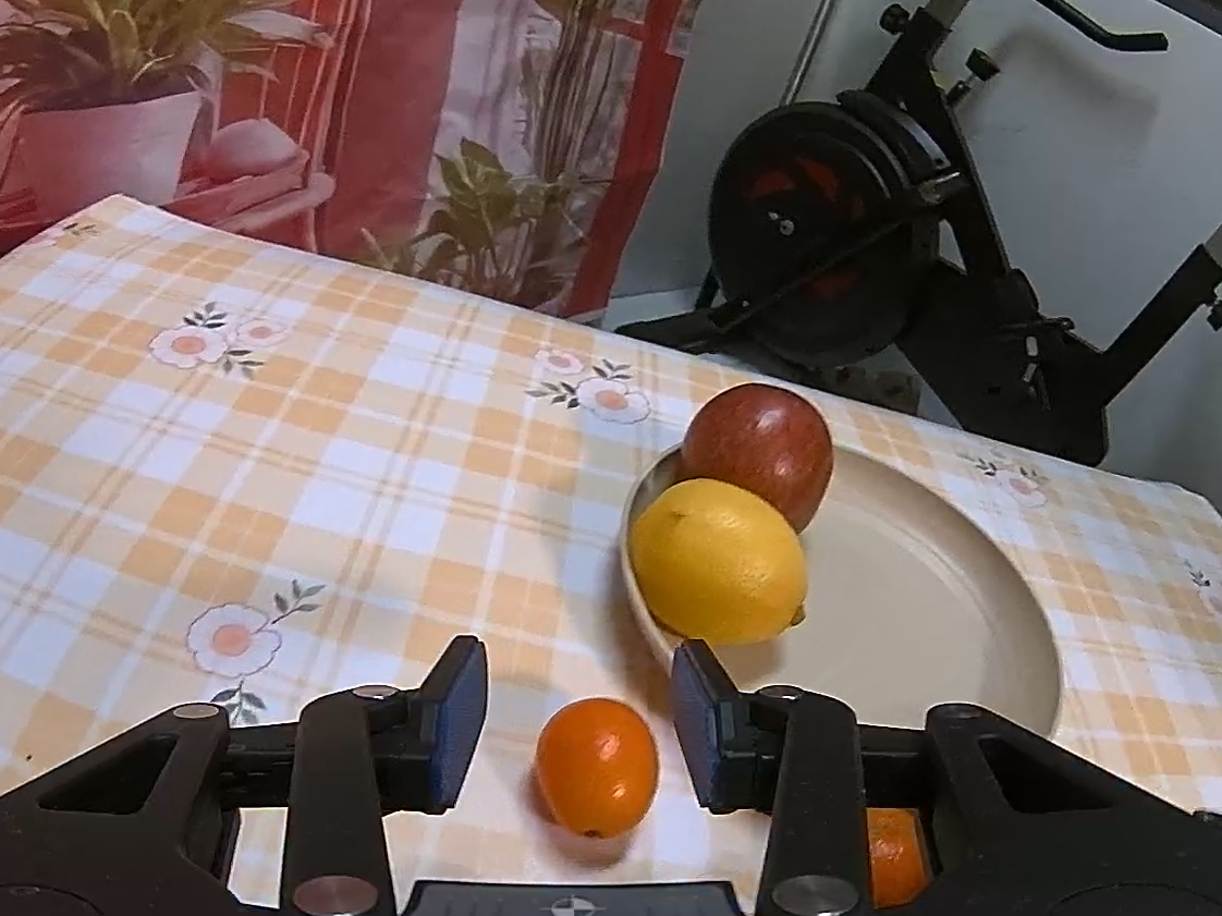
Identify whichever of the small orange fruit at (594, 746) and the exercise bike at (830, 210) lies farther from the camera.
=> That would be the exercise bike.
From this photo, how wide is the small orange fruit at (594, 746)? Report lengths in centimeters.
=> I'd estimate 3.4 cm.
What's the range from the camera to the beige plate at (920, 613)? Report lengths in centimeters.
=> I'd say 32.7 cm.
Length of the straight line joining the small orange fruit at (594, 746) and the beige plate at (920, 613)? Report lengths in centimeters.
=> roughly 18.5 cm
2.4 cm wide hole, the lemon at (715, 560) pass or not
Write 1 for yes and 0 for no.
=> 0
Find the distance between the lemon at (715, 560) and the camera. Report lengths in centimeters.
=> The lemon at (715, 560) sits about 26.2 cm away.
